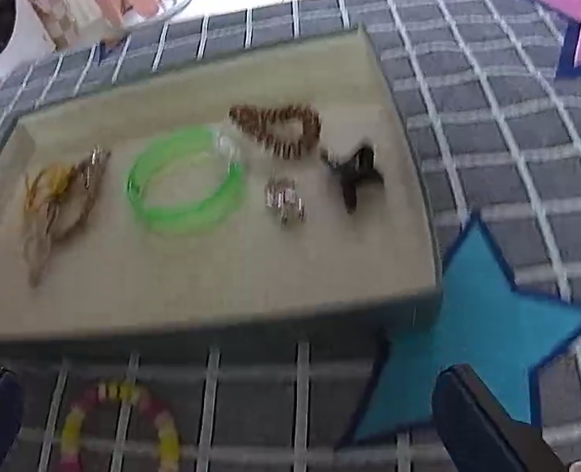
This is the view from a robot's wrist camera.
What's the front-to-back distance from the spot at x=43, y=427 to the spot at x=340, y=74, relative to the camera?
[A] 49.2 centimeters
[B] 10.7 centimeters
[C] 23.0 centimeters
[D] 105.4 centimeters
B

What's the front-to-back distance from the spot at x=325, y=370 to the spot at x=539, y=148, relative to the camera?
[A] 2.2 centimeters
[B] 4.9 centimeters
B

Find the depth of the spot at x=574, y=222.
[A] 6.3 centimeters
[B] 12.0 centimeters
[C] 22.7 centimeters
C

Depth of the spot at x=321, y=237 from the viewer?
[A] 35.8 centimeters
[B] 25.2 centimeters
B

camera to the spot at x=475, y=189 distance pls
[A] 45.6 centimeters
[B] 7.9 centimeters
[C] 14.1 centimeters
[D] 25.4 centimeters
D

